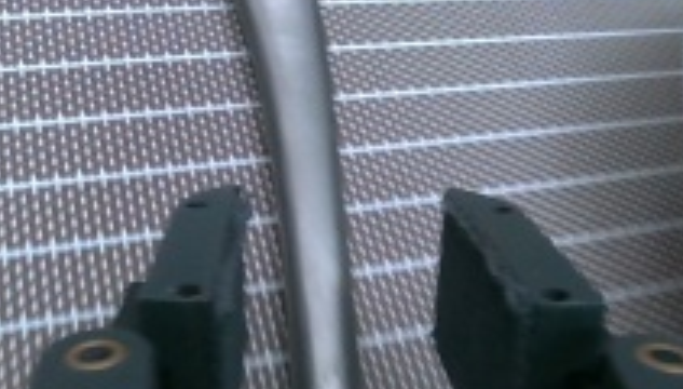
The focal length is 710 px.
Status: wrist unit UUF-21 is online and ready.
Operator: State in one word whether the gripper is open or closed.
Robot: Open
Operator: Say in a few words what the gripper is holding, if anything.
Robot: Nothing
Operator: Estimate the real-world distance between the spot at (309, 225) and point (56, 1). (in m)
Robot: Around 0.070 m, point to point.
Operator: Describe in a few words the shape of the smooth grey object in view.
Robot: Long and narrow, slightly curved
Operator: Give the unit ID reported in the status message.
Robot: UUF-21
